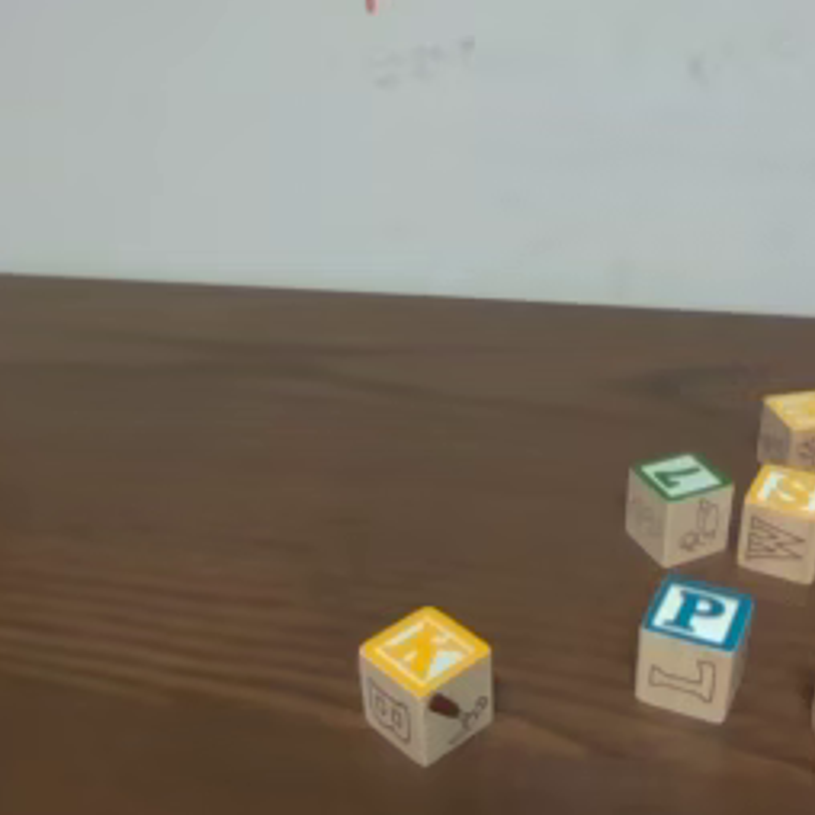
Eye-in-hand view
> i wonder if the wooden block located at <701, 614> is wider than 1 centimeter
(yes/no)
yes
